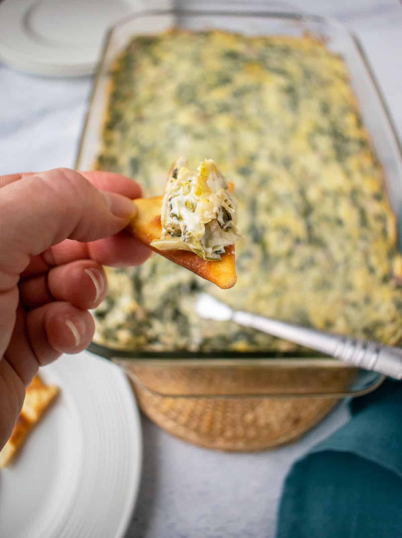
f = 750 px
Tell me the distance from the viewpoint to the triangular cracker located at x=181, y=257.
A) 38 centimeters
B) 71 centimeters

A

